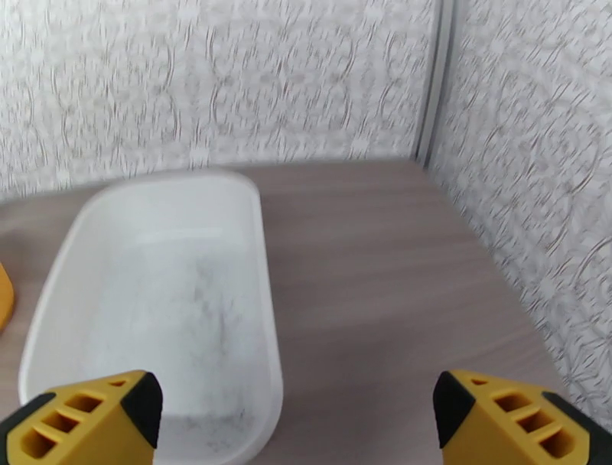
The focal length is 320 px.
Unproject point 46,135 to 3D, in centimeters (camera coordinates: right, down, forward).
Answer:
(-39.9, -15.6, 35.0)

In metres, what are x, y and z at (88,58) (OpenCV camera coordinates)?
(-0.294, -0.243, 0.305)

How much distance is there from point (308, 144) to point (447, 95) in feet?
0.77

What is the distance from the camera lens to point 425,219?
34.8cm

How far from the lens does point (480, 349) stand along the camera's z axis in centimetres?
22.0

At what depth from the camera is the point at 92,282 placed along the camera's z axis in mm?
225

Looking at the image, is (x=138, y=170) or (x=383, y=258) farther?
(x=138, y=170)

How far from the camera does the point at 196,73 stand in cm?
36.6

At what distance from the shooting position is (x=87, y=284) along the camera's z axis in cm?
21.6

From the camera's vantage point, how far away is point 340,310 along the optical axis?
25.2 centimetres

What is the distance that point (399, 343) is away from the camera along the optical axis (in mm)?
229

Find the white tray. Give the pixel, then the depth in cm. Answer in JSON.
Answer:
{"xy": [153, 306], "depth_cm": 23.9}

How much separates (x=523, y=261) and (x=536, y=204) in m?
0.07

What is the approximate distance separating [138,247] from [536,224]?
433 millimetres

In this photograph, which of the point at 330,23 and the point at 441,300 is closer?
the point at 441,300

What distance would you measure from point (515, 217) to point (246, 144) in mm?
381

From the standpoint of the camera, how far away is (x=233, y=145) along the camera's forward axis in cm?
44.6
